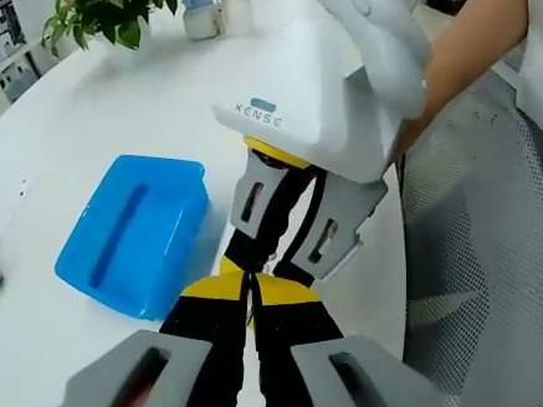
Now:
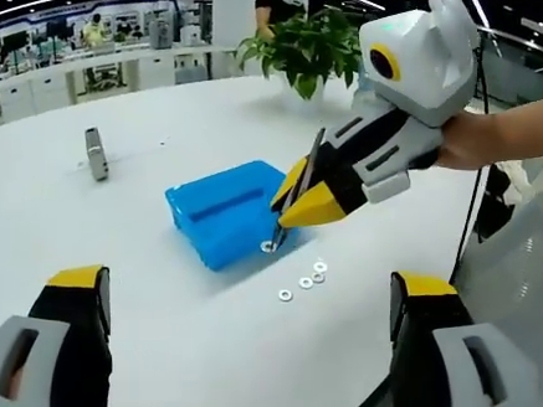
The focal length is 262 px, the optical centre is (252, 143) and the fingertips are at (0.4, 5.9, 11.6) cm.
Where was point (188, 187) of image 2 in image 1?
[72, 243]
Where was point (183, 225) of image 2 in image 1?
[94, 294]
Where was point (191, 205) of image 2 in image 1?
[87, 262]
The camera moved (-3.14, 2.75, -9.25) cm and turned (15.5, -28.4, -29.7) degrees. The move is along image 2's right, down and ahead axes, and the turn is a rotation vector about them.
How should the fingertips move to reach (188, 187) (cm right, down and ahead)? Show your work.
Same point in image 1: (72, 243)
Lens distortion: too large to triangulate
Depth: about 35.2 cm
Right of the camera: about -8.9 cm
Down from the camera: about 6.1 cm
Offset = (right, down, depth) - fingertips = (-8.9, 6.1, 35.2) - (0.4, 5.9, 11.6) = (-9.3, 0.2, 23.6) cm
Between the fingers? no
